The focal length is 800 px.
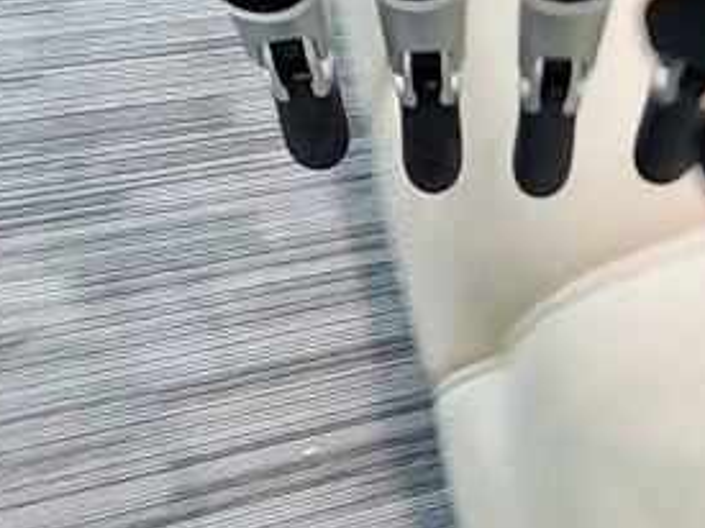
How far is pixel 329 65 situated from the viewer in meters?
0.164

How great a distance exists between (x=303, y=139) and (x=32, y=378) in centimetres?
51.3

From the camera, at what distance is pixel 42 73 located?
2.342 feet

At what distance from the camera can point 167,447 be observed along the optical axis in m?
0.616

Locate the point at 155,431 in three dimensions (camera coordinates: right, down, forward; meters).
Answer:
(-0.135, 0.121, 0.620)

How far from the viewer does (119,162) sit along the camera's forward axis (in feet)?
2.255

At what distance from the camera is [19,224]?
670 millimetres

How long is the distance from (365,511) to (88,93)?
1.285 ft

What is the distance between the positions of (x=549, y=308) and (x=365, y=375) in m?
0.331

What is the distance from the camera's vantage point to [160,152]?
69.0cm

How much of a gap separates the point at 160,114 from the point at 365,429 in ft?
0.985

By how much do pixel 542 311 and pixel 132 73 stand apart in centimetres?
49.3

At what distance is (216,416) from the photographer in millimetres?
620

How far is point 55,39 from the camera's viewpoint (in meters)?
0.725

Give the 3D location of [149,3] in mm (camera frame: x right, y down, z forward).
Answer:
(-158, -213, 739)

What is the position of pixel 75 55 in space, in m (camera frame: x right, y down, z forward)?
(-0.209, -0.163, 0.720)

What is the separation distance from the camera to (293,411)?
2.038 feet
